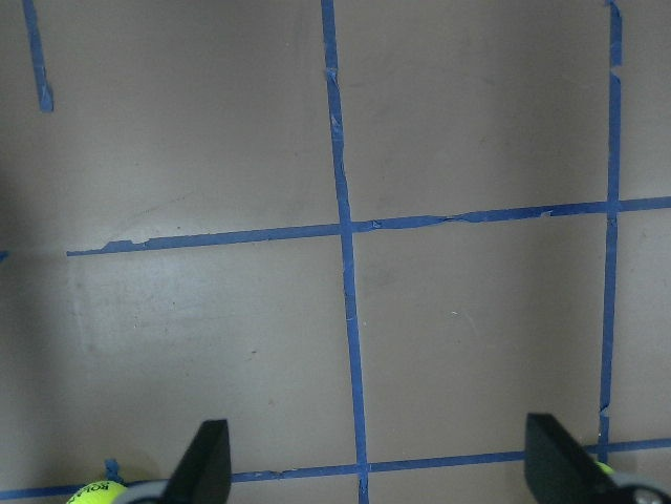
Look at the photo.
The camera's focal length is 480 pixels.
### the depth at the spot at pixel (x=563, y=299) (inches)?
17.5 in

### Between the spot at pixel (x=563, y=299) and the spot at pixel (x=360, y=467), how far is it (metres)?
0.253 m

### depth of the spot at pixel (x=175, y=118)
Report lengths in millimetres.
410 mm

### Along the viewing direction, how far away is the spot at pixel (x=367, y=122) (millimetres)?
412 mm

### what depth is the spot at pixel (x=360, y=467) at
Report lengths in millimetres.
477 mm

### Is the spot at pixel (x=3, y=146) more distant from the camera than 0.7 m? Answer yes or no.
no

